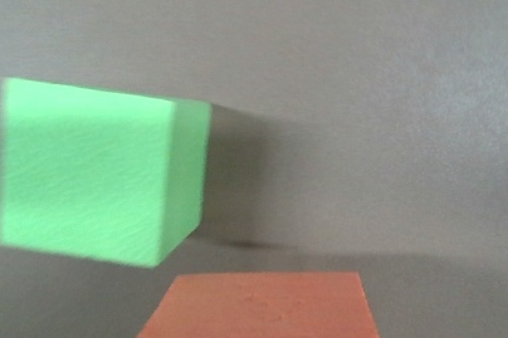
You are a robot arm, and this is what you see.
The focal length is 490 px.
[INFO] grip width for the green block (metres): 0.081
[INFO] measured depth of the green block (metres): 0.174
